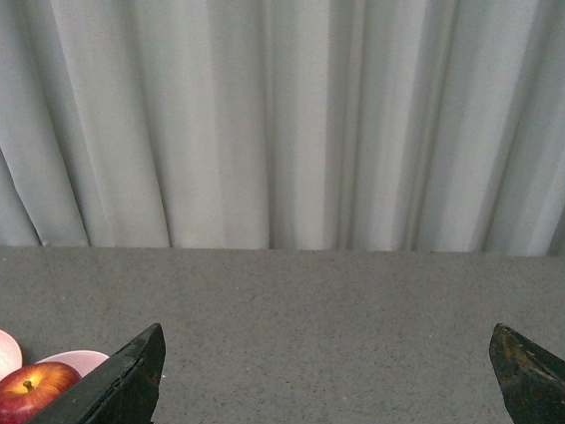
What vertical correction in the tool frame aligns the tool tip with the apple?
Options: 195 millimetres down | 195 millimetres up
195 millimetres down
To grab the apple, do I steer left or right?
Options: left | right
left
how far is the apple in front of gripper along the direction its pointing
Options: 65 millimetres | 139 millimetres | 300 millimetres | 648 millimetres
139 millimetres
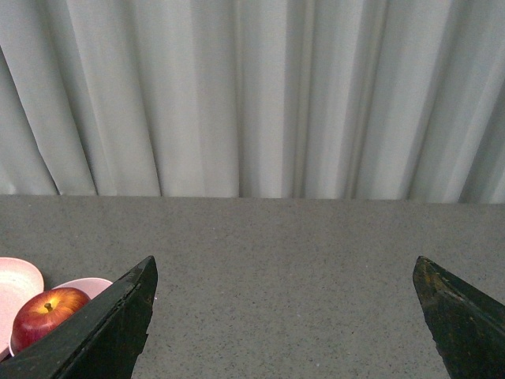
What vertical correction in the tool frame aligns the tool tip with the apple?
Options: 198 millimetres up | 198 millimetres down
198 millimetres down
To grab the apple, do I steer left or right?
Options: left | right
left
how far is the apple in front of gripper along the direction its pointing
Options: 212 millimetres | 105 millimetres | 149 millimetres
149 millimetres
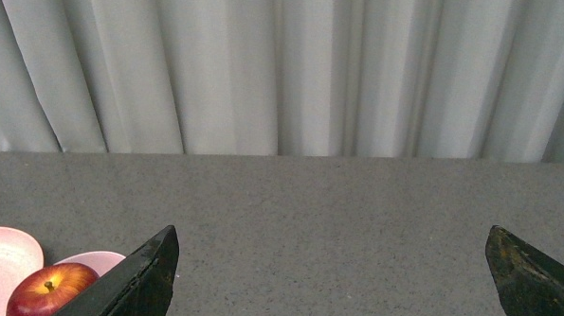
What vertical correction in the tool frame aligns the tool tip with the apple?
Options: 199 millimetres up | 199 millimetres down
199 millimetres down
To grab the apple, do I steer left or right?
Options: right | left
left
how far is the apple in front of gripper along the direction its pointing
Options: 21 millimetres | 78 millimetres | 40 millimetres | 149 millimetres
149 millimetres
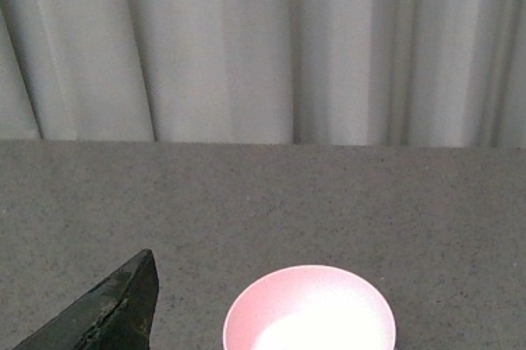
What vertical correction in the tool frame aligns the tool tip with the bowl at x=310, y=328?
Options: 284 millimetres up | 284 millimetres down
284 millimetres down
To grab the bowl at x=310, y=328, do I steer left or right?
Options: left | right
left
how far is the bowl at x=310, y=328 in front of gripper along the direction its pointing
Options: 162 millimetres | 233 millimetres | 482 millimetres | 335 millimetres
233 millimetres
